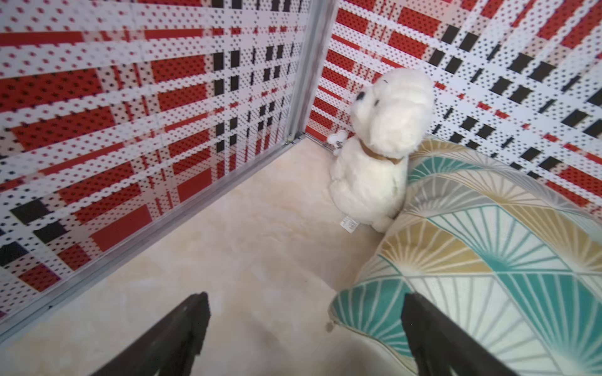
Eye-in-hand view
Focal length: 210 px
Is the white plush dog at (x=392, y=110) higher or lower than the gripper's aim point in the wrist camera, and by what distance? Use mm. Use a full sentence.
For the arm to point straight at the white plush dog, its up/down shift in the gripper's own frame is 49 millimeters up.
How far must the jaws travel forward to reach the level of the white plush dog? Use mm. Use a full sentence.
Along the tool axis, the white plush dog sits beyond the tool tip by 207 millimeters.
